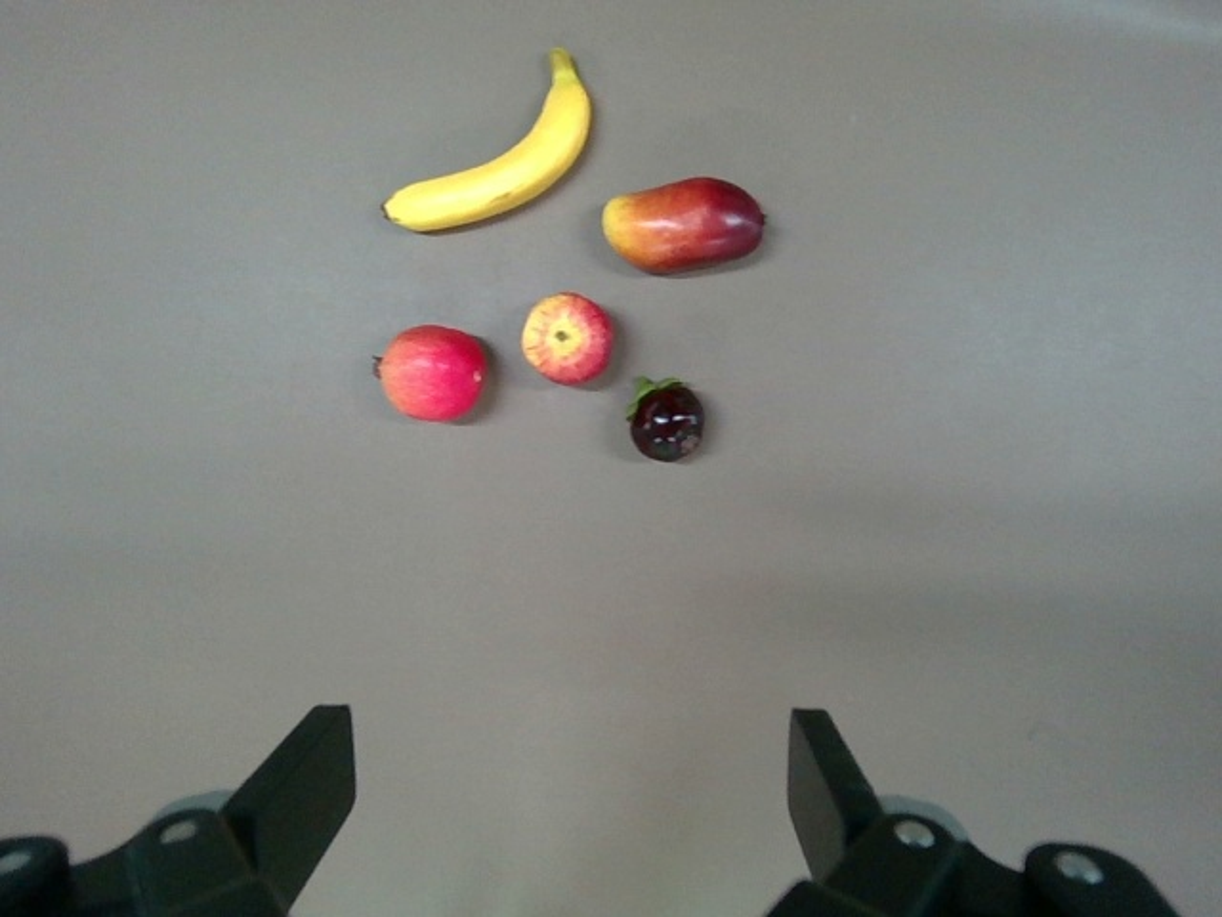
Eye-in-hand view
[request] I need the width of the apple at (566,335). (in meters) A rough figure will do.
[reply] 0.07 meters
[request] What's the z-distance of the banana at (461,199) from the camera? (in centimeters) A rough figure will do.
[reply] 57 centimeters
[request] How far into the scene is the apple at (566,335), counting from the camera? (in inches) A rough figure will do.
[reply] 22 inches
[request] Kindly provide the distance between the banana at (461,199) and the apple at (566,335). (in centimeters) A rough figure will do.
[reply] 14 centimeters
